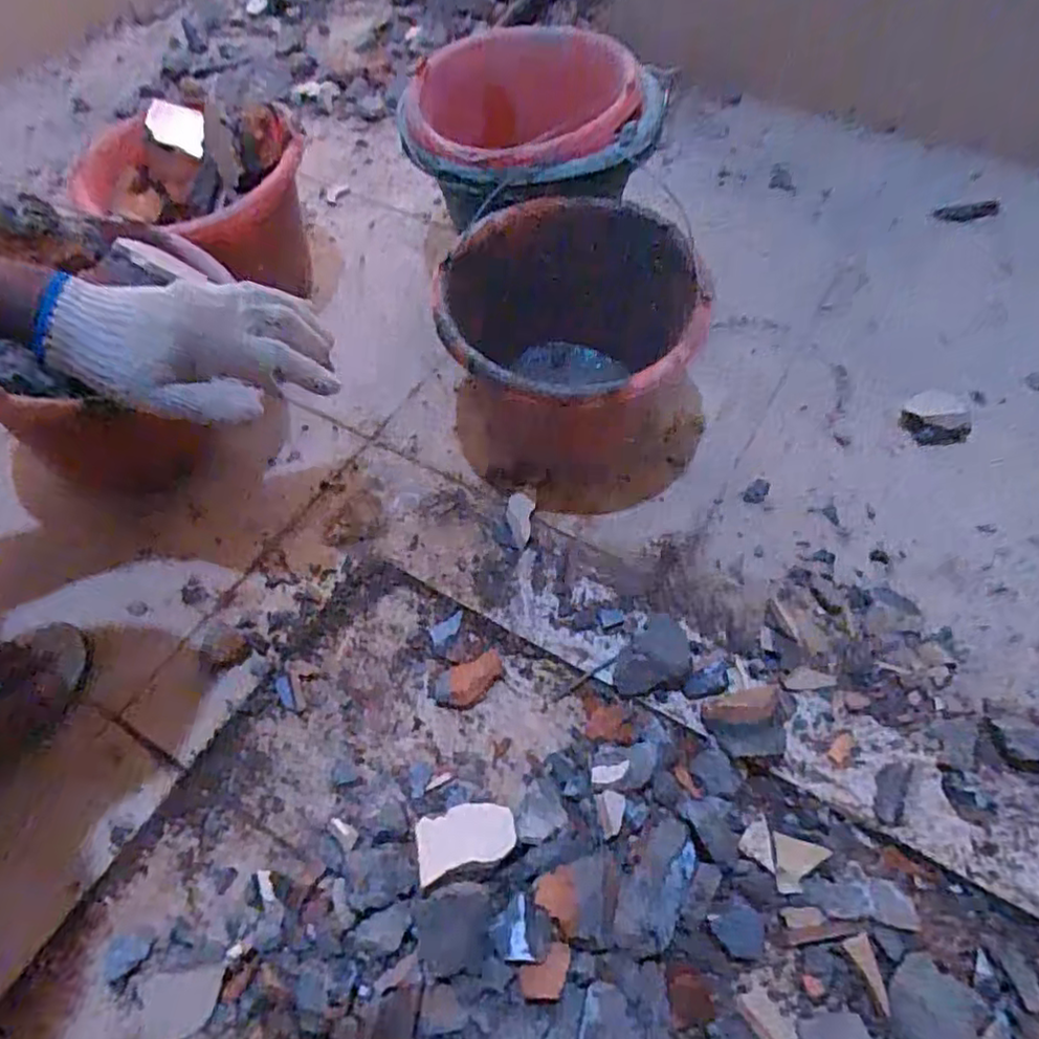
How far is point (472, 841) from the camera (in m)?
0.489
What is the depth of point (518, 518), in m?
0.646
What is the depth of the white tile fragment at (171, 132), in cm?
75.6
